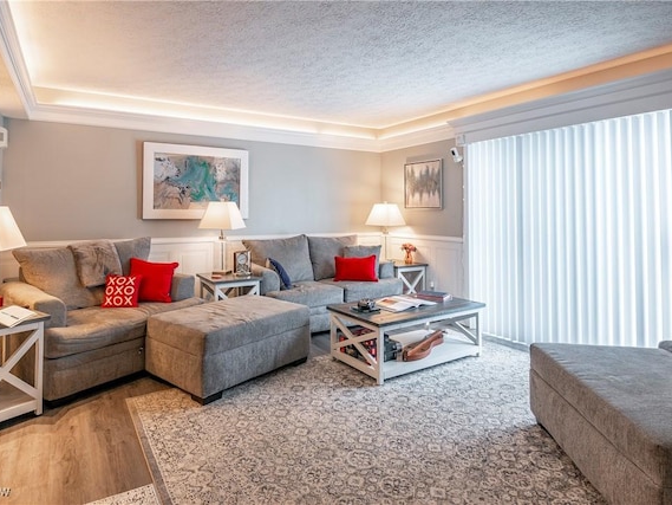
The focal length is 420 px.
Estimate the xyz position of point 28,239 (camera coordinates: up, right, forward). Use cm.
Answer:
(12, -286, 383)

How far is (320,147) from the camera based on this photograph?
5672mm

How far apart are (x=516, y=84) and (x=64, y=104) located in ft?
14.0

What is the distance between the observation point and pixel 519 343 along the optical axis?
4.19 meters

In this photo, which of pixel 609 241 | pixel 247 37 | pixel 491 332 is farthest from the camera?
pixel 491 332

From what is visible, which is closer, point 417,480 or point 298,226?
point 417,480

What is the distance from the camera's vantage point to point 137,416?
261 cm

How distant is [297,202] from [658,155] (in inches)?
146

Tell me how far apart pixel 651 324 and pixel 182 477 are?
11.4 feet

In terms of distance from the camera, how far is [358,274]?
498cm

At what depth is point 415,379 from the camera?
3288 millimetres

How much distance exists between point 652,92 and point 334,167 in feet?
11.6

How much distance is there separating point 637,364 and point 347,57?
2.74 meters

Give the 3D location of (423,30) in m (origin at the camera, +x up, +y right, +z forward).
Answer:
(1.46, 0.57, 2.79)

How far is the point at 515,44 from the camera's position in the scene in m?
3.05

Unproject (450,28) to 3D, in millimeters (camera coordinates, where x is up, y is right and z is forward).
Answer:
(1458, 745, 2774)

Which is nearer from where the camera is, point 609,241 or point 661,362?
point 661,362

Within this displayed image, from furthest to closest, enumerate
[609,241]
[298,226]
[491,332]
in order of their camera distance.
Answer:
[298,226]
[491,332]
[609,241]

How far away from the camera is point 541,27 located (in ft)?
9.17

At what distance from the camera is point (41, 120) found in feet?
12.6

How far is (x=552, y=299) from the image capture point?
397cm

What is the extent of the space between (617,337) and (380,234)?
3244 mm
